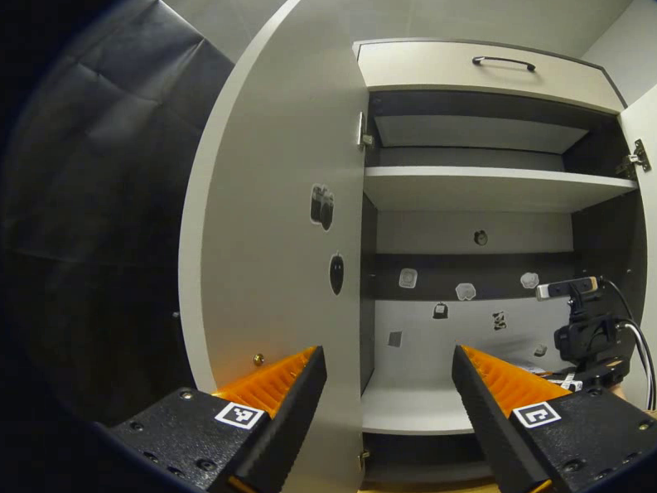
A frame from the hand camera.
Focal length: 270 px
Question: What distance is there between point (375, 175) and the handle located at (504, 61)?
Answer: about 34.6 centimetres

Question: Looking at this photo, is point (240, 244) or the handle located at (504, 61) farther from where the picture was taken?
Answer: the handle located at (504, 61)

Question: Give me the depth of point (375, 175).
Answer: about 33.0 centimetres

Question: Depth estimate for point (294, 274), please.
Answer: about 16.9 centimetres

Question: Find the distance between point (586, 252) and the camera.
Answer: about 34.4 centimetres

Question: Give the depth of point (347, 59) relative to the camera.
Answer: about 24.5 centimetres

